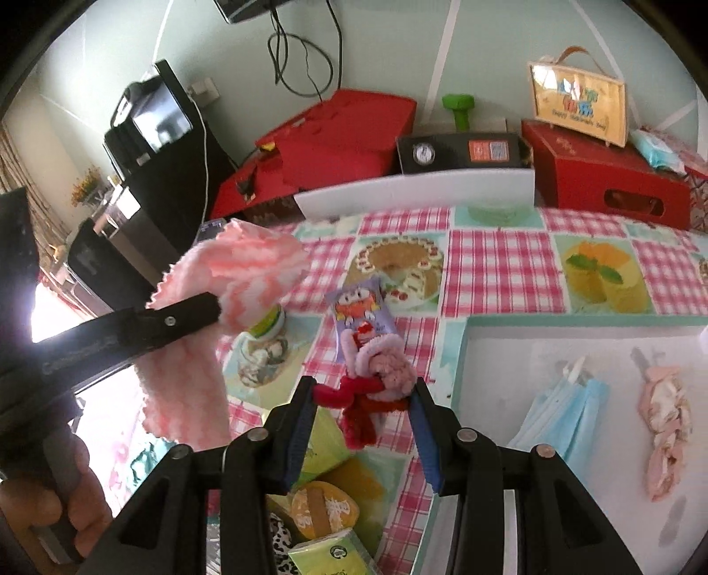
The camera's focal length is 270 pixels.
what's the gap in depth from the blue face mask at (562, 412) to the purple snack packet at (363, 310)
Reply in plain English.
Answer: Around 125 mm deeper.
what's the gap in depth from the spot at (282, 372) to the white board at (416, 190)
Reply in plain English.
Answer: Around 101 mm deeper.
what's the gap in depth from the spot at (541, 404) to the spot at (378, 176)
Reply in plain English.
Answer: Around 239 mm deeper.
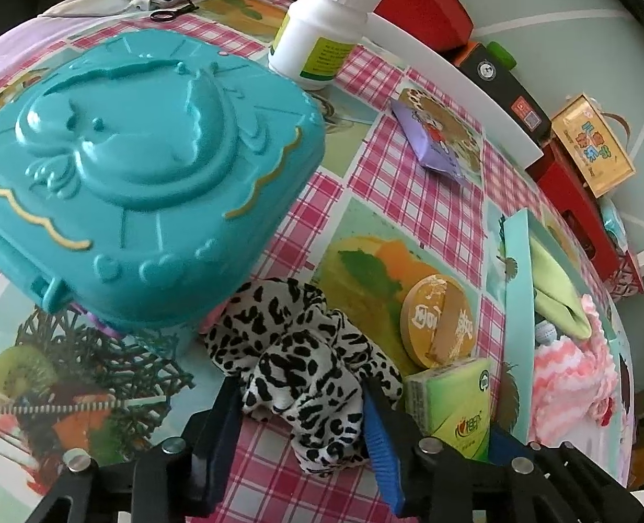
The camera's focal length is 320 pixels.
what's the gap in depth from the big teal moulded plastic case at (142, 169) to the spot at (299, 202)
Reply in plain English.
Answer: Around 125 mm deeper.
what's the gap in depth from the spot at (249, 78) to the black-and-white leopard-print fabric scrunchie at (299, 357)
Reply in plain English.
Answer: Around 21 mm deeper.
